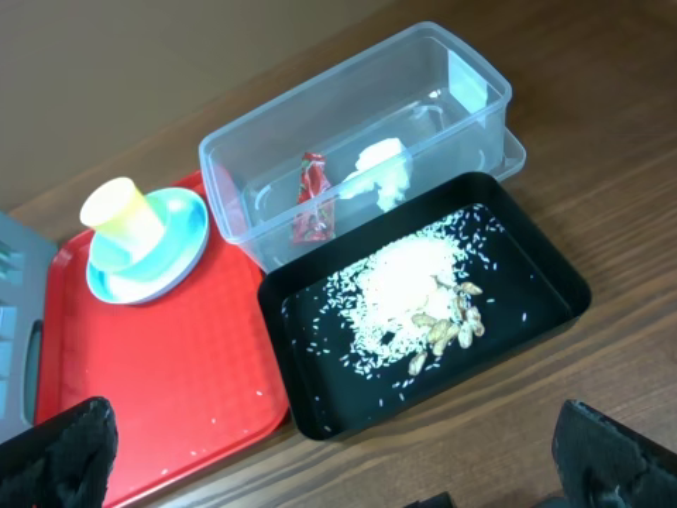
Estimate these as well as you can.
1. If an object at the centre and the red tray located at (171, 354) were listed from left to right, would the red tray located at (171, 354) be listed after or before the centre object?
before
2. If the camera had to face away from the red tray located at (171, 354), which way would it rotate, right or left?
right
